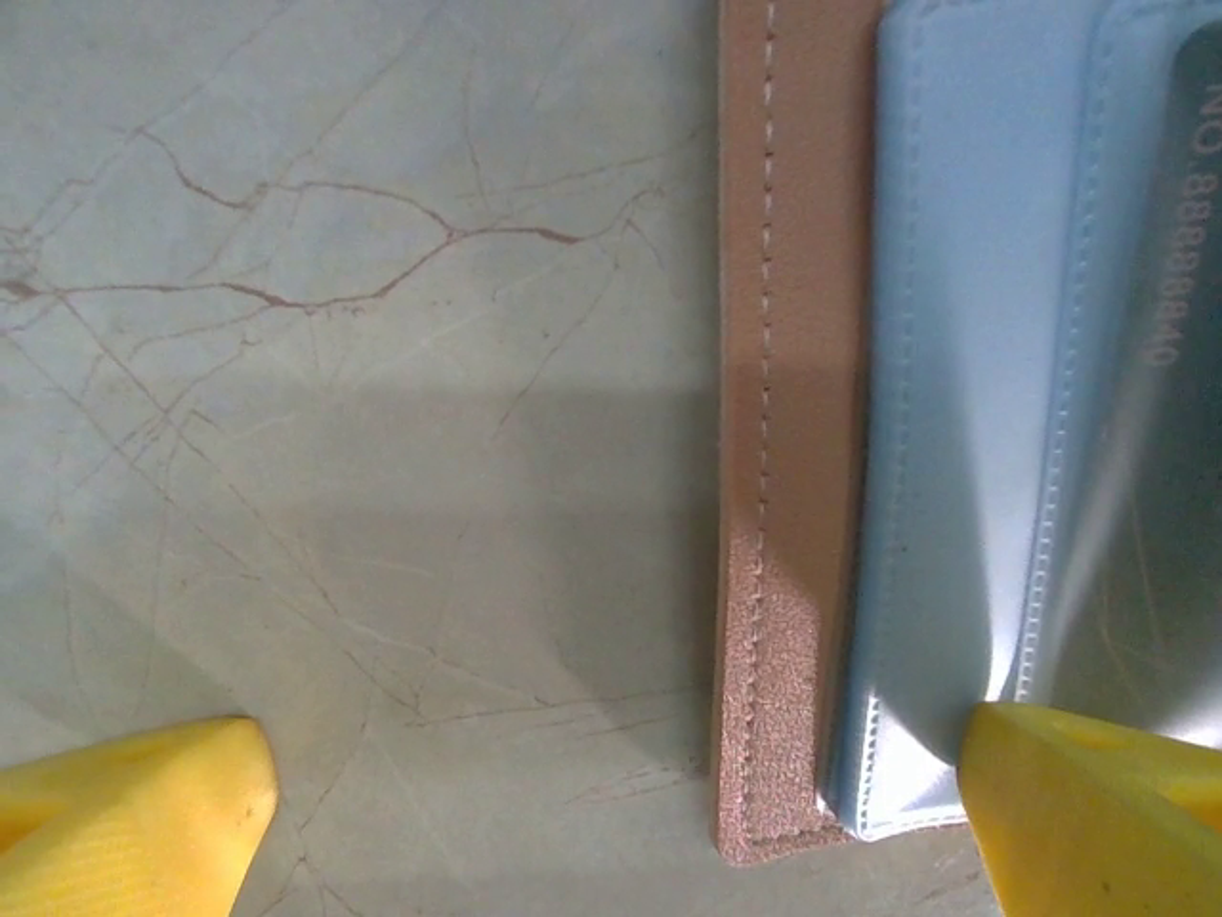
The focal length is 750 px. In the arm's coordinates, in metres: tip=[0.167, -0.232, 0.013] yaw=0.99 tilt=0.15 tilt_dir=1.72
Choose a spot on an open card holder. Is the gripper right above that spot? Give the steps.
Open card holder: at (793, 383)
Where the gripper would land: (605, 738)
Gap right in the picture: about 0.018 m
Gap up in the picture: about 0.047 m
Picture right, in the arm's axes = (cos(yaw), sin(yaw)) = (cos(0.99), sin(0.99)) = (0.549, 0.836)
Picture up, in the arm's axes = (-sin(yaw), cos(yaw)) = (-0.836, 0.549)
Move = gap right * picture right + gap up * picture up = 0.018 * (0.549, 0.836) + 0.047 * (-0.836, 0.549) = (-0.029, 0.041) m
Target = tip + move = (0.167, -0.232) + (-0.029, 0.041) = (0.138, -0.191) m
Length of the move = sqrt((-0.029)^2 + 0.041^2) = 0.050 m
Lined up (within 0.02 m)? 0.050 >= 0.02, so no
